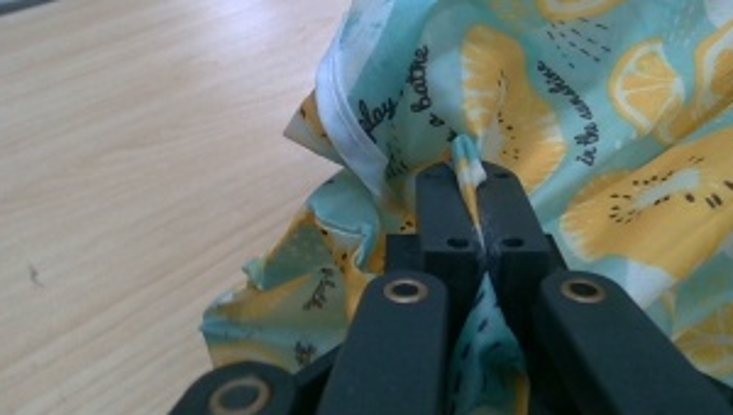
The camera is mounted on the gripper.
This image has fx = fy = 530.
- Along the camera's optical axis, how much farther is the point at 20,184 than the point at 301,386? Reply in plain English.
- 236 mm, approximately.
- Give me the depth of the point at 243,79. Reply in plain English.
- Depth: 363 mm.
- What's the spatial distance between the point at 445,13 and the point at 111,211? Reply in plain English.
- approx 226 mm
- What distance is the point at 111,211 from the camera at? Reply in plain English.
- Depth: 284 mm.
